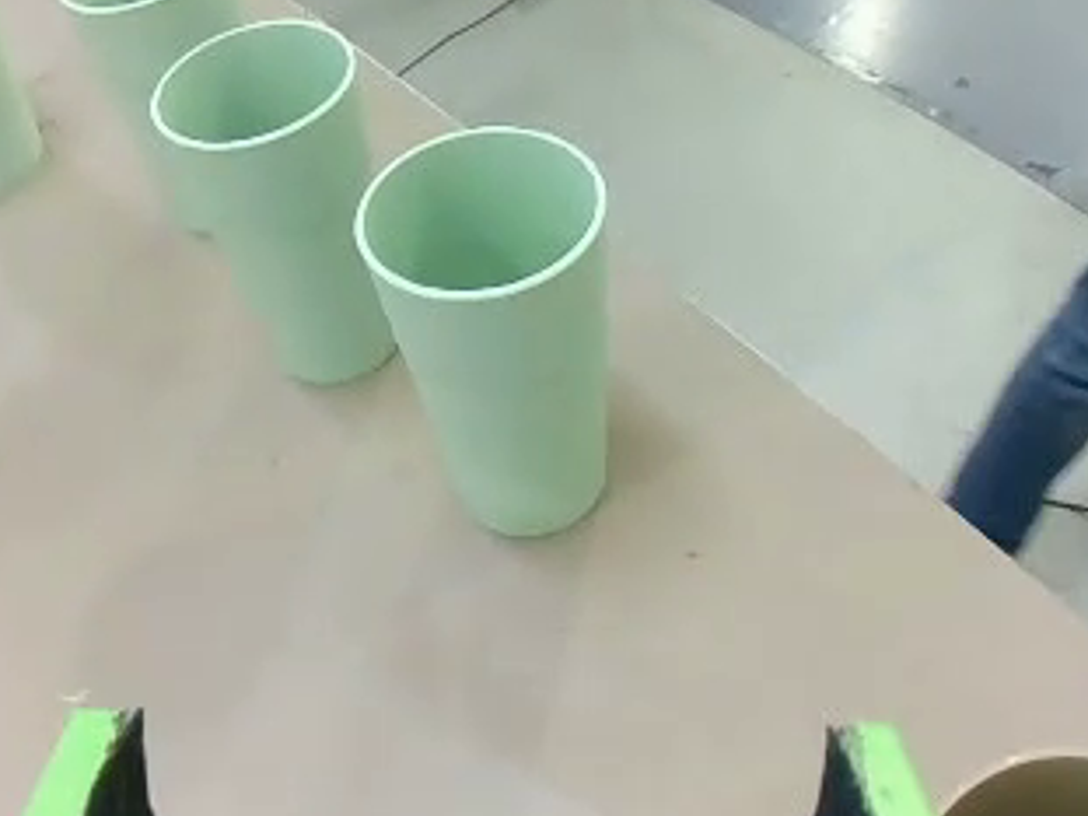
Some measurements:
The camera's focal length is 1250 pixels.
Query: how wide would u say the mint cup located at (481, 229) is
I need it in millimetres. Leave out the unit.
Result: 74
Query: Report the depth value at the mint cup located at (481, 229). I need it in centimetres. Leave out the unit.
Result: 48.6
